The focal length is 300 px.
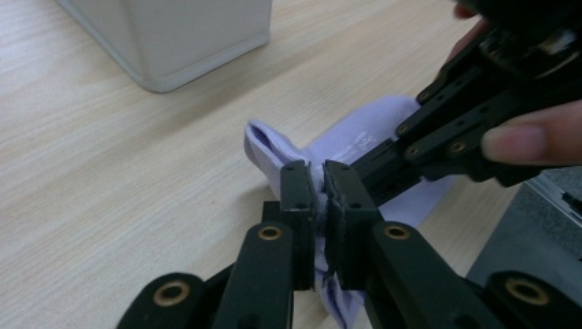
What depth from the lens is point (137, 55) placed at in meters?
0.163

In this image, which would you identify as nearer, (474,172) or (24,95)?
(474,172)

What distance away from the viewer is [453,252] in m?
0.180

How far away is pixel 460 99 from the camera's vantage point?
0.144m

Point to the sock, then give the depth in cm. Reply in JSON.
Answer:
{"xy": [357, 136], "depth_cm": 19.8}

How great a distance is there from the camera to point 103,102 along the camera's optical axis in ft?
0.589

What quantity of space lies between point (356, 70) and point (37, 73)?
21.8cm

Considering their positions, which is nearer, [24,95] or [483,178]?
[483,178]

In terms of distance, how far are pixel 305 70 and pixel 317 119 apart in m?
0.048

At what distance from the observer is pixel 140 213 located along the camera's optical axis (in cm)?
15.3

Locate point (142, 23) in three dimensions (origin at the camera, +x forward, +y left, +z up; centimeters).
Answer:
(14.8, 7.4, 7.0)

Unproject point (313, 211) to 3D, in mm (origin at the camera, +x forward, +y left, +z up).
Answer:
(79, -6, -12)

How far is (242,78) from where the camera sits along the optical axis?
21.2 centimetres

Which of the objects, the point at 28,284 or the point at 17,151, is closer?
the point at 28,284

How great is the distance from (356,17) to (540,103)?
0.689ft

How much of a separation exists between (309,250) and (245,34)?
0.177 meters

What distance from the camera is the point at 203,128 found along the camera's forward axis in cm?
18.6

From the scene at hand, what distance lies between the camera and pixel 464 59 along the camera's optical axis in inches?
5.79
